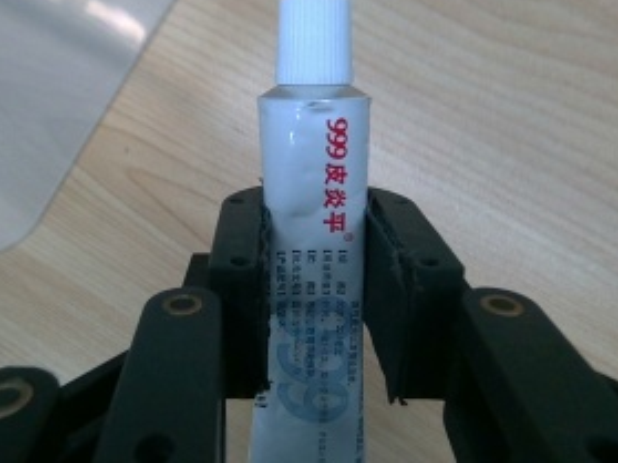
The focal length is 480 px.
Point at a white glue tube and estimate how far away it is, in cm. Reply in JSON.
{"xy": [311, 109], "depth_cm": 8.7}
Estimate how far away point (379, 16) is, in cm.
17.9
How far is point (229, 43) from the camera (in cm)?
18.4
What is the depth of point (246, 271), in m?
0.075
